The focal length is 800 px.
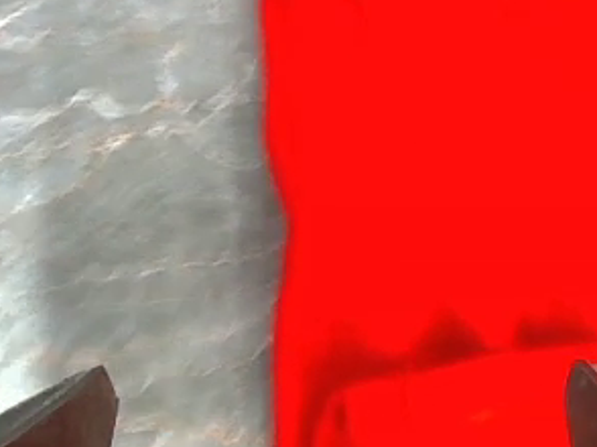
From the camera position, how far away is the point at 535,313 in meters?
0.23

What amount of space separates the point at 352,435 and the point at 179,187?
0.266 ft

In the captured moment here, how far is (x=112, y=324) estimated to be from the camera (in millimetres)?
208

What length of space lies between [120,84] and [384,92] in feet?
0.22

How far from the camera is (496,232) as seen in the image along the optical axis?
0.724ft

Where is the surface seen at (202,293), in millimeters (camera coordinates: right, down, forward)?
(-25, 19, 212)

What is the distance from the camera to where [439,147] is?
0.22m

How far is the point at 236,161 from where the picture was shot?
0.706ft

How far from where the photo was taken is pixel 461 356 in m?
0.22

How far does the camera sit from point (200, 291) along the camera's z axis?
0.696 feet

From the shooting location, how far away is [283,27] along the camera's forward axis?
0.706ft

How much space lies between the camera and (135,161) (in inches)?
8.26

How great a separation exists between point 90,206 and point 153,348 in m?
0.04

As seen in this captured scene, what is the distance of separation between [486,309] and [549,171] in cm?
4.3

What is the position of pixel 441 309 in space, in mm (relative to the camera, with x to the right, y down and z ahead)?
(40, 24, 218)

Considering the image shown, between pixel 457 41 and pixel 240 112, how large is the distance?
6.1 cm

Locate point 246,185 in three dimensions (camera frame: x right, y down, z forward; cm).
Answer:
(-1.3, -1.0, 21.5)

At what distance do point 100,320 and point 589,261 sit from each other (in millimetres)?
140
